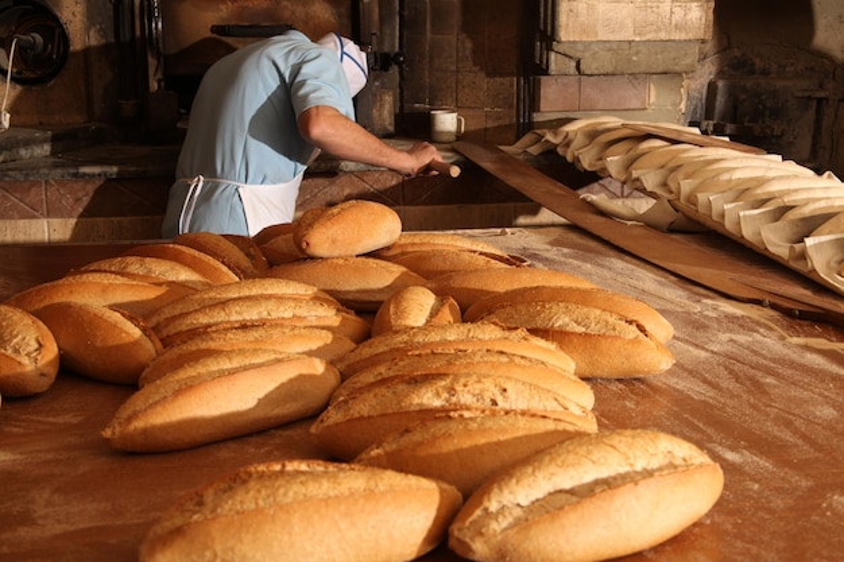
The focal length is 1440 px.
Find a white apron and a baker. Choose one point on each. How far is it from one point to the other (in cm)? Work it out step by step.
White apron: pixel (251, 201), depth ≈ 459.7 cm
Baker: pixel (273, 132), depth ≈ 460.7 cm
Difference in the image plane ≈ 23.1 cm
Depth difference = 460.7 − 459.7 = 1.0 cm
Distance = √(difference in the image plane² + depth difference²) = √(23.1² + 1.0²) = 23.1 cm
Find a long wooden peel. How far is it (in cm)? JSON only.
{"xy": [650, 237], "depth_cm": 372.2}
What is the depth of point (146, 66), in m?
5.781
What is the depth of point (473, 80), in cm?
613.2
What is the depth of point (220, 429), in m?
2.552
